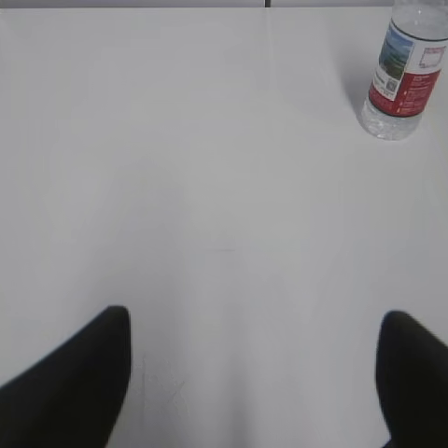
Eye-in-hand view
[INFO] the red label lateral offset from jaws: Right by 152 mm
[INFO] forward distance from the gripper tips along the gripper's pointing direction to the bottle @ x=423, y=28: 330 mm
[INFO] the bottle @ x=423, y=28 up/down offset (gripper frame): Up by 74 mm
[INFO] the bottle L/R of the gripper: Right
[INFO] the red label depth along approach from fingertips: 351 mm
